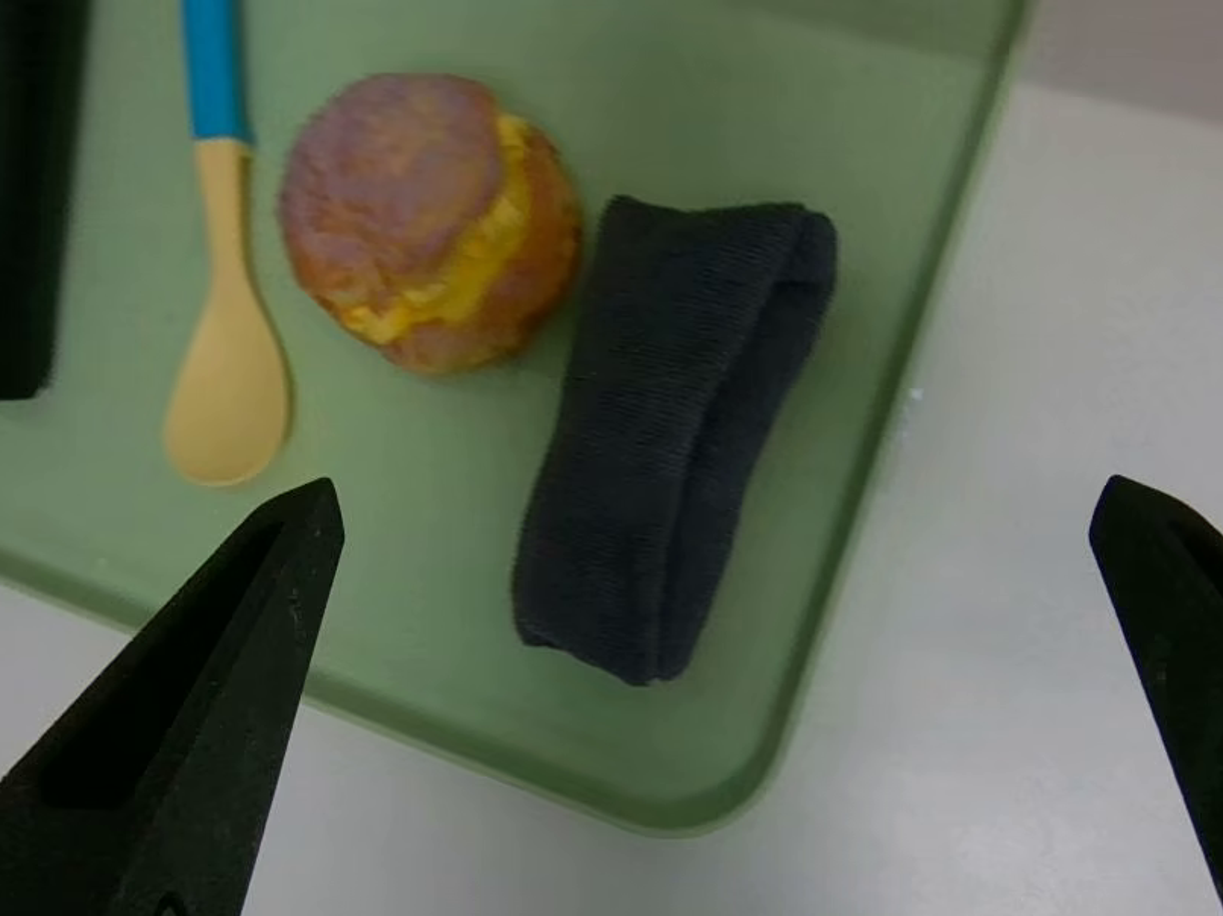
**Question:** Jaw opening for the bun near (428, 207)?
[1] 44 mm
[2] 74 mm
**Answer:** 2

**Question:** Report the depth value at the bun near (428, 207).
[1] 460 mm
[2] 236 mm
**Answer:** 2

